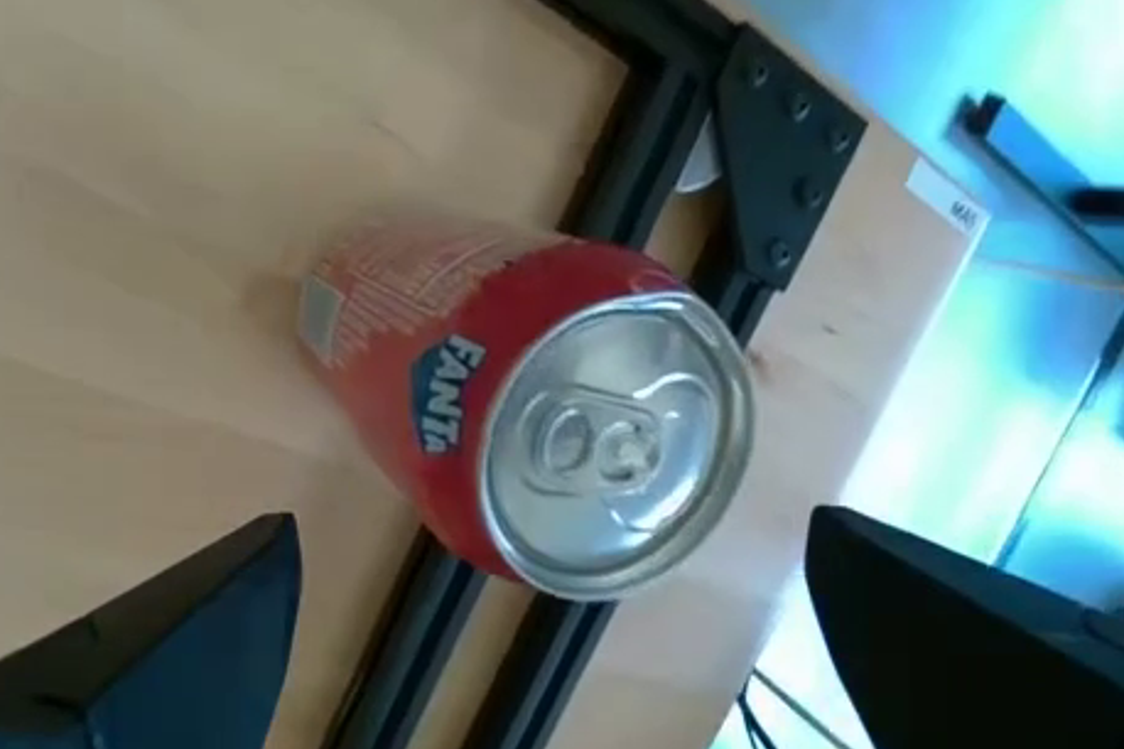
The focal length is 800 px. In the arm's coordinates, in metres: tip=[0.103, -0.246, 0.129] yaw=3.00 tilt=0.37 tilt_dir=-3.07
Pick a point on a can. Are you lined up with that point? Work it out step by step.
Can: at (528, 364)
Where the gripper would land: (504, 519)
Offset right in the image ≈ 0.004 m
Offset up in the image ≈ 0.024 m
Image right, in the arm's axes = (cos(yaw), sin(yaw)) = (cos(3.00), sin(3.00)) = (-0.990, 0.141)
Image up, in the arm's axes = (-sin(yaw), cos(yaw)) = (-0.141, -0.990)
Move = offset right * image right + offset up * image up = 0.004 * (-0.990, 0.141) + 0.024 * (-0.141, -0.990) = (-0.007, -0.023) m
New position = tip + move = (0.103, -0.246) + (-0.007, -0.023) = (0.096, -0.269) m
Distance to move = sqrt((-0.007)^2 + (-0.023)^2) = 0.024 m
Lined up (within 0.02 m)? 0.024 >= 0.02, so no
